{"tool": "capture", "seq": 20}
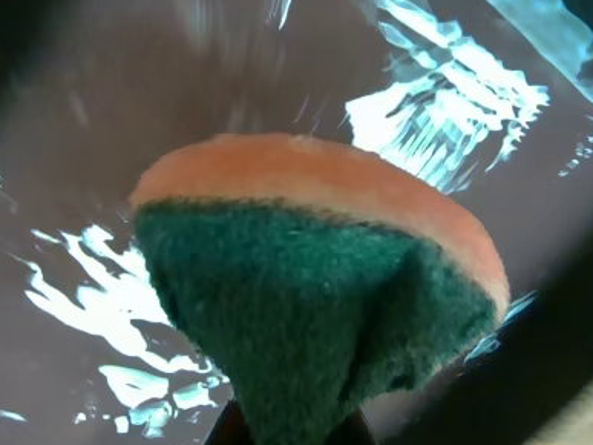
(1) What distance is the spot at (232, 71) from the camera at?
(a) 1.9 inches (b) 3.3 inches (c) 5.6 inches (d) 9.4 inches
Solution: c
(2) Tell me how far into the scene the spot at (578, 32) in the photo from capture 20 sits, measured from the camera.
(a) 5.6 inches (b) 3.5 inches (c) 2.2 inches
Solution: a
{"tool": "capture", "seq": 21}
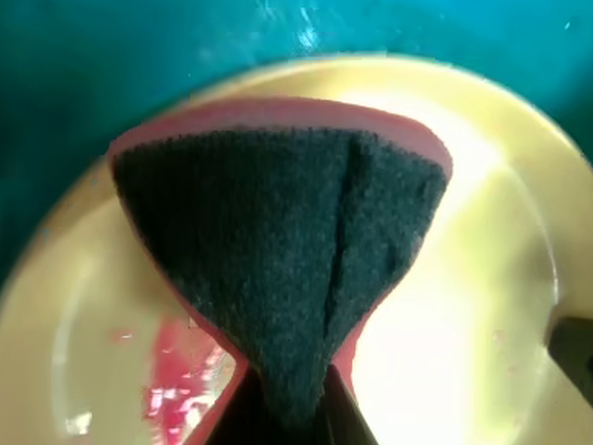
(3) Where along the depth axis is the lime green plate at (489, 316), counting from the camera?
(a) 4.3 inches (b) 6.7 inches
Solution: b
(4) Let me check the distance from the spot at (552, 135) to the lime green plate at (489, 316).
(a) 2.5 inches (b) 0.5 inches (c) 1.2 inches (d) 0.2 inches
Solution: a
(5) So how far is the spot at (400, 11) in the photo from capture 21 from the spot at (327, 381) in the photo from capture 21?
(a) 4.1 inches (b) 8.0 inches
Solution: a
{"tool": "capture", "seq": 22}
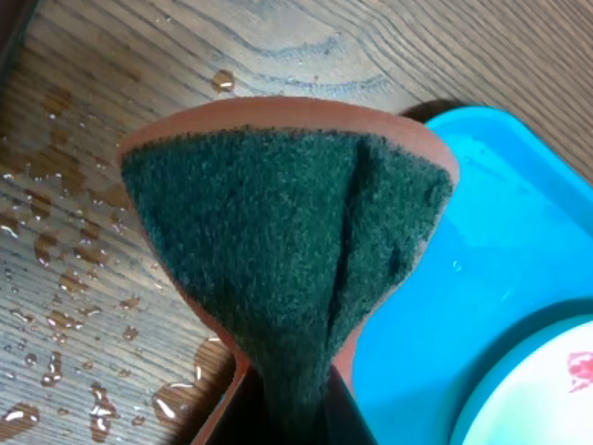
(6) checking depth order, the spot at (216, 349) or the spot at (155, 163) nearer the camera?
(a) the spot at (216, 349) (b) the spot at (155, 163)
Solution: b
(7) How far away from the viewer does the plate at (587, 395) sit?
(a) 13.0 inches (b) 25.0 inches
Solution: a
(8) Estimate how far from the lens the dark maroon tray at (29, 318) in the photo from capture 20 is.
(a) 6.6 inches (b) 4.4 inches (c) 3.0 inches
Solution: a
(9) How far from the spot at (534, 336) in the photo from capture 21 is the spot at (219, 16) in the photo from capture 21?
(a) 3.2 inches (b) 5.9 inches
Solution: b
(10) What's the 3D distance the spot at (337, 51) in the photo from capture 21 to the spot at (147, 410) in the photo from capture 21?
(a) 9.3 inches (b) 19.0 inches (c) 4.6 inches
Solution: c
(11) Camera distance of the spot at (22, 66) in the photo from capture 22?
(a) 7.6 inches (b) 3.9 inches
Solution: a
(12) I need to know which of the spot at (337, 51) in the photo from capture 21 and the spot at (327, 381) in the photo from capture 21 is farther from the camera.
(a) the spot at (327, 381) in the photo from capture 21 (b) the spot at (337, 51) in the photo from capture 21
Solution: b
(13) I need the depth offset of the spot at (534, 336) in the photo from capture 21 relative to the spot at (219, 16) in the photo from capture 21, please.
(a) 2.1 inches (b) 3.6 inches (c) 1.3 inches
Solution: a
